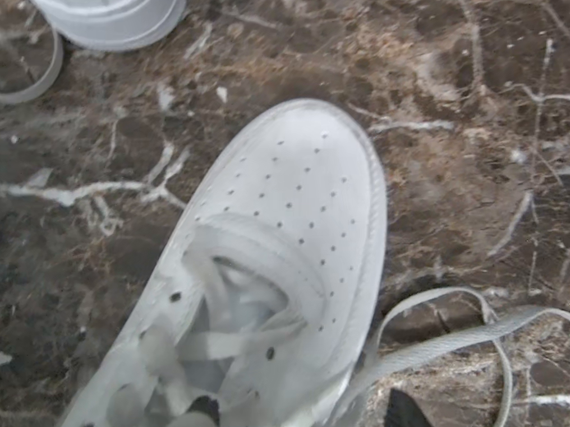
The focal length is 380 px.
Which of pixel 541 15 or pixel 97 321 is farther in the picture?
pixel 541 15

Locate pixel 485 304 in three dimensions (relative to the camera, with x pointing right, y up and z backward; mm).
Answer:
(106, -45, -199)

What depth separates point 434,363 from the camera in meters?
0.20

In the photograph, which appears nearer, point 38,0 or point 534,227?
point 38,0

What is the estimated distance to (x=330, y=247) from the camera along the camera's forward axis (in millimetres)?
142

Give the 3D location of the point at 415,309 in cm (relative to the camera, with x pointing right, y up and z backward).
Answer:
(6.9, -4.6, -19.8)

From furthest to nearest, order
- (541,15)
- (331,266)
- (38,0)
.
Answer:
(541,15), (38,0), (331,266)

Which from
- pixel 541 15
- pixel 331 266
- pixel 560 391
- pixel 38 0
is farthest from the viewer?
pixel 541 15

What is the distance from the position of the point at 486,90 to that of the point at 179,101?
17.4 centimetres

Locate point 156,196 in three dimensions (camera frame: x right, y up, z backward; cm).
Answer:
(-6.7, 0.8, -20.0)

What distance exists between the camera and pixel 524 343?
198mm

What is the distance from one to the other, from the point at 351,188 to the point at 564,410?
0.16m

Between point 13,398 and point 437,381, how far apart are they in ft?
0.68

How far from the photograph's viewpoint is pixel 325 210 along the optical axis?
0.474 feet

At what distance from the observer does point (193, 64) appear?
0.21 m

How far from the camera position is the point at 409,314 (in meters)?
0.20

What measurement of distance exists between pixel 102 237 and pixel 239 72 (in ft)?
0.36

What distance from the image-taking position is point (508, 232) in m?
0.20

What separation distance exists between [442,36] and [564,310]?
15.7 cm

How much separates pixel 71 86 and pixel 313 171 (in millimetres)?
146

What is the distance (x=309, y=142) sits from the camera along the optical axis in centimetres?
15.3

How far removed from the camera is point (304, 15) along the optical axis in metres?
0.21
